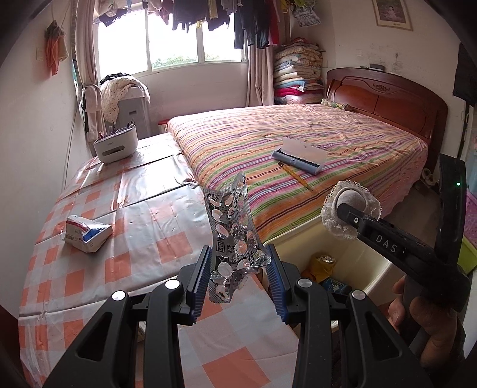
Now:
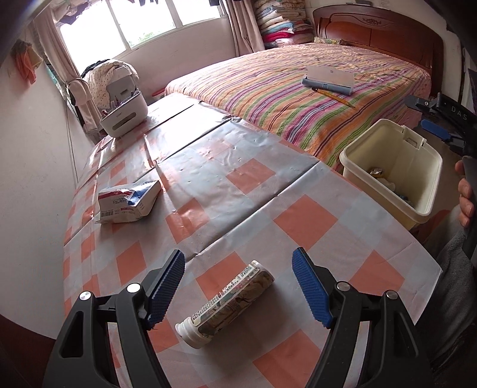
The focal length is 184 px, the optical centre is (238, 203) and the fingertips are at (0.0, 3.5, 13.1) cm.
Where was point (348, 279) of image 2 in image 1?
[208, 361]
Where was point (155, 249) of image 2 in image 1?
[91, 281]
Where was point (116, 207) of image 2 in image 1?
[76, 236]
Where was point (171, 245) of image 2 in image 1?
[101, 282]
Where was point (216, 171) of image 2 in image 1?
[152, 234]
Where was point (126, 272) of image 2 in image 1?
[69, 288]
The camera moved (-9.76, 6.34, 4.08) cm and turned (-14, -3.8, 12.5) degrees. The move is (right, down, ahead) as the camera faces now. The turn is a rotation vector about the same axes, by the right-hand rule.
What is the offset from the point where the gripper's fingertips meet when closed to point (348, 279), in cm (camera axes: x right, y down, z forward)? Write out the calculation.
Same point in image 1: (208, 361)
Lens distortion: too large to triangulate
Estimated depth ≈ 14.9 cm
Right of the camera ≈ 11.1 cm
Down from the camera ≈ 7.7 cm
Offset = (right, down, depth) − fingertips = (11.1, 7.7, 14.9) − (0.0, 3.5, 13.1) = (11.1, 4.2, 1.8) cm
Would the fingertips close on that exact spot? no
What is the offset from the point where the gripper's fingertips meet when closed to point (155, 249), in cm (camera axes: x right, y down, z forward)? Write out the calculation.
Same point in image 1: (91, 281)
Lens distortion: too large to triangulate
Estimated depth ≈ 23.3 cm
Right of the camera ≈ -11.7 cm
Down from the camera ≈ 6.6 cm
Offset = (right, down, depth) − fingertips = (-11.7, 6.6, 23.3) − (0.0, 3.5, 13.1) = (-11.7, 3.1, 10.2) cm
Would the fingertips close on that exact spot? no
